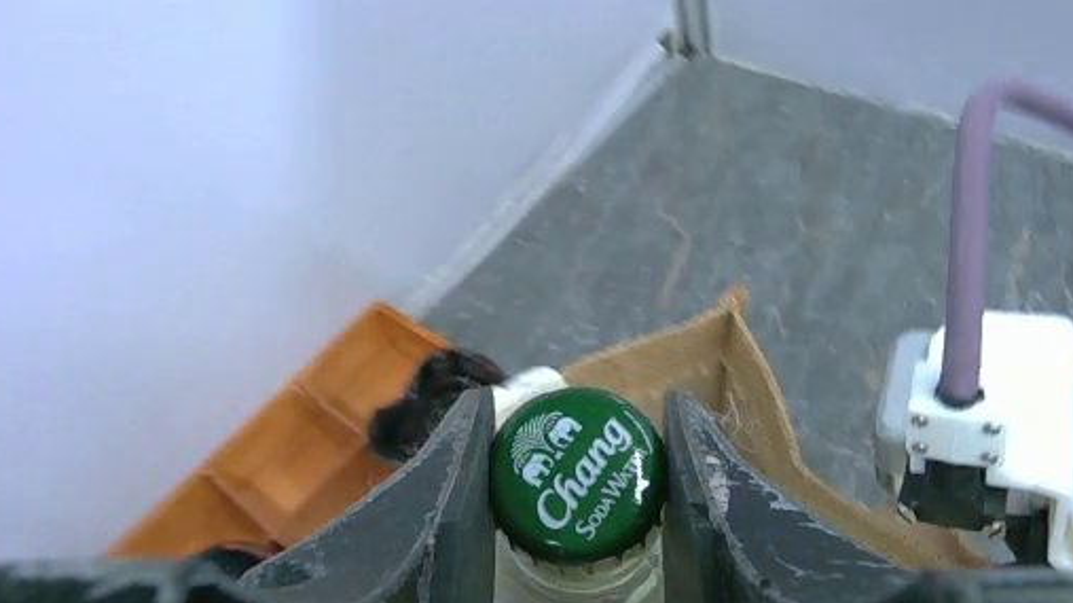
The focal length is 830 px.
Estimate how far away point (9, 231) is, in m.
0.430
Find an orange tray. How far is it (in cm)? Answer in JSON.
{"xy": [307, 449], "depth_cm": 60.8}
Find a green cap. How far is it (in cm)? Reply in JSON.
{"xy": [578, 436], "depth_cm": 12.4}
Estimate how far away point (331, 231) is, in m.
0.596
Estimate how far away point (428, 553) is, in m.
0.079
